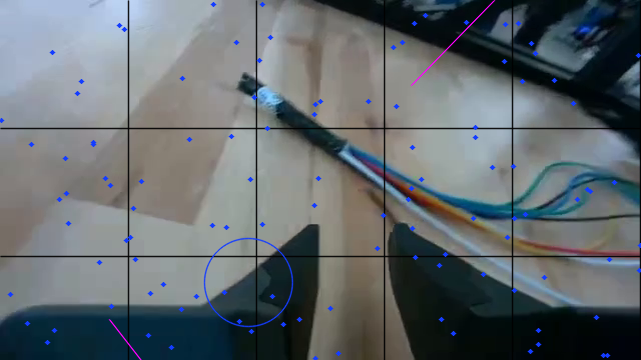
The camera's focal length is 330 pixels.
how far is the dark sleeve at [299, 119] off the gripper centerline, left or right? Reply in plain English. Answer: Roughly 2.3 cm left.
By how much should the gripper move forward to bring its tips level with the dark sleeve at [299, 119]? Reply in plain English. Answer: 8.5 cm or so.
